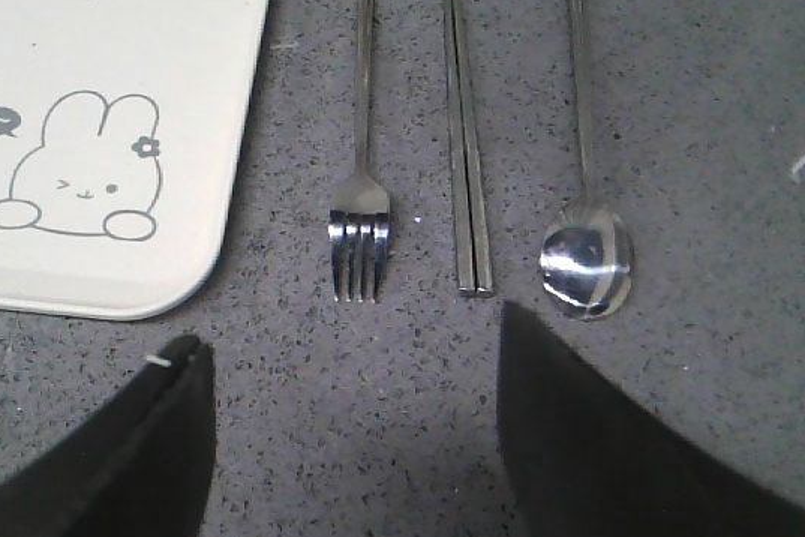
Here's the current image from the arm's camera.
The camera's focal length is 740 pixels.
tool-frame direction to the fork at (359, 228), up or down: Down
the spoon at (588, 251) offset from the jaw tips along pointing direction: 17.5cm
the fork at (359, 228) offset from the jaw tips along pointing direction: 17.7cm
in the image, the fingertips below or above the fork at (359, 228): Below
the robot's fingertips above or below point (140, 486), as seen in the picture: Above
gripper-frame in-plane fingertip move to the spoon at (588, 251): Right 9.4cm / down 6.1cm
